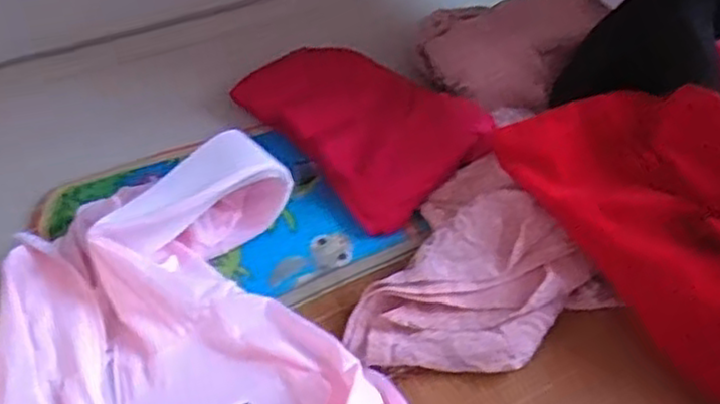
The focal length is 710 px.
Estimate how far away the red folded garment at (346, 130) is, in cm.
68.1
